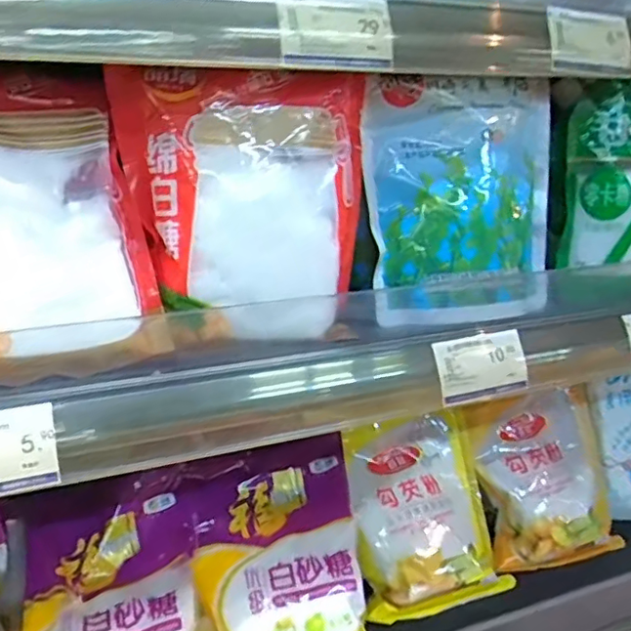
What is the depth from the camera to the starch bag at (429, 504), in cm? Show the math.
Opposite edges: (397, 418), (437, 614)
Physical span across the view ≈ 17.8 cm
Apparent span = √((437 − 397)² + (614 − 418)²) = 200 px
Focal length ≈ 580 px
Distance = focal length × physical span ÷ apparent span = 580 × 17.8 ÷ 200 = 51.6 cm
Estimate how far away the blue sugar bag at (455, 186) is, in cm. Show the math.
Opposite edges: (455, 77), (455, 323)
Physical span across the view ≈ 16.6 cm
Apparent span = 323 − 77 = 246 px
Distance = focal length × physical span ÷ apparent span = 580 × 16.6 ÷ 246 = 39.1 cm
